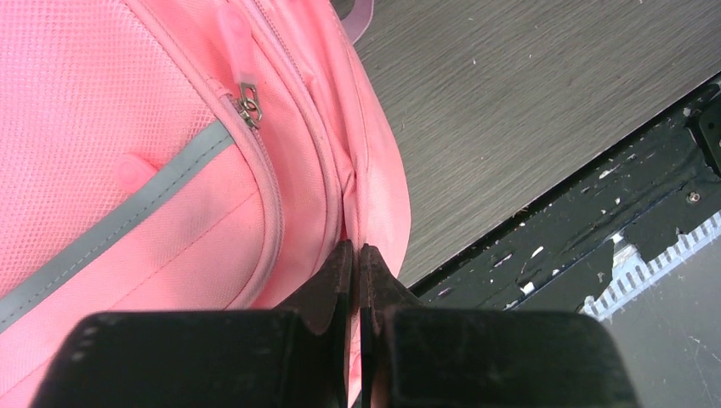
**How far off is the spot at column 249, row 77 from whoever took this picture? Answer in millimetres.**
153

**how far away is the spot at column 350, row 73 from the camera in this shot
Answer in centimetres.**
16.3

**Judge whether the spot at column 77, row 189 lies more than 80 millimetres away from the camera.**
yes

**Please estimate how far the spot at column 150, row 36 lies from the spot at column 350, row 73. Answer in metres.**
0.082

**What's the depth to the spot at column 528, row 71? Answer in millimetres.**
306

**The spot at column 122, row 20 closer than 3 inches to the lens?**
no

